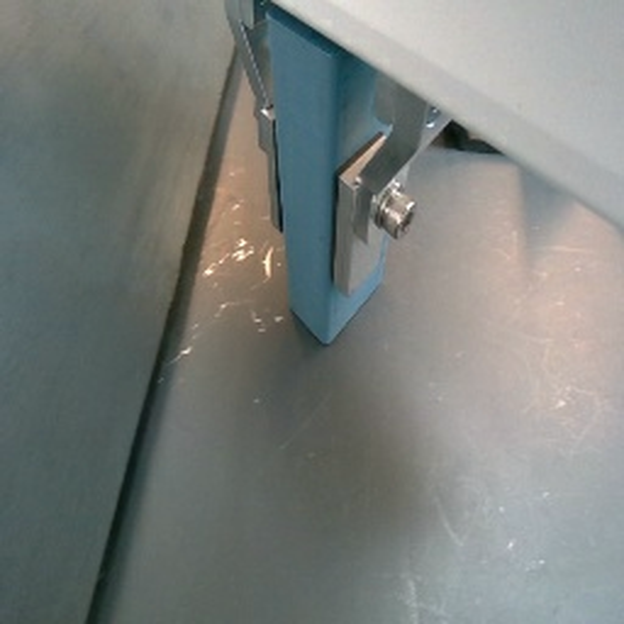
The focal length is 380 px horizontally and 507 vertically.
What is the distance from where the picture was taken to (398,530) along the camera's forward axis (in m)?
0.141

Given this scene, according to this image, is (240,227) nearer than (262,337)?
No

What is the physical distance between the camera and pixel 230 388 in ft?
0.540

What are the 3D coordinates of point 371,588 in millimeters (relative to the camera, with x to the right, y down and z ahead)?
(24, 74, 134)

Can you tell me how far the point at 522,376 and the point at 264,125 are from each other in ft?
0.443

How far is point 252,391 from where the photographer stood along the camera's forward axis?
0.164 m

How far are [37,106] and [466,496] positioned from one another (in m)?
0.204

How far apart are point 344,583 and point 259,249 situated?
0.120 m

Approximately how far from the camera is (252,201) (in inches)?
8.25

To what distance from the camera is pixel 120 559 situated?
0.452 feet

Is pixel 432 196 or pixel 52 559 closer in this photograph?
pixel 52 559

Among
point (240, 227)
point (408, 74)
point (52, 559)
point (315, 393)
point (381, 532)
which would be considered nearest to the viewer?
point (408, 74)

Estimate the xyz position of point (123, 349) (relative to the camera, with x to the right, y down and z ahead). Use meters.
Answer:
(-0.073, 0.011, 0.151)

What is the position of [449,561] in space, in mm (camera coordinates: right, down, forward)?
(52, 68, 137)

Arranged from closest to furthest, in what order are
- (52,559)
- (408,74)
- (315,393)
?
(408,74), (52,559), (315,393)

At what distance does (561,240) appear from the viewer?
0.647 ft

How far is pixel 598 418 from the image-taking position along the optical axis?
158mm

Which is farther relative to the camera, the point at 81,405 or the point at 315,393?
the point at 315,393

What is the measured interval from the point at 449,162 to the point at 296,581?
0.185m

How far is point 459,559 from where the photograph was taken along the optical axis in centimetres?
13.7

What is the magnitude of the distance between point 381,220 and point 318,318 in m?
0.055

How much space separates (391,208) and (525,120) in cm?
5.8

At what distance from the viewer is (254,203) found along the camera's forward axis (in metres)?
0.209
